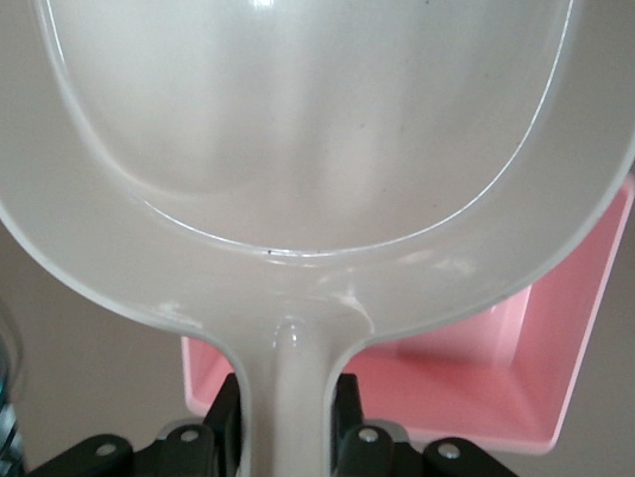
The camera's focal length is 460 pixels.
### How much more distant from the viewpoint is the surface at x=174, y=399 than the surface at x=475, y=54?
34.1 centimetres

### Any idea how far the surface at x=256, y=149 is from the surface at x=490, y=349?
36.2 centimetres

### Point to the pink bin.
x=553, y=358

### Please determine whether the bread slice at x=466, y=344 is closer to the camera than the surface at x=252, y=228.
This photo doesn't show any bread slice.

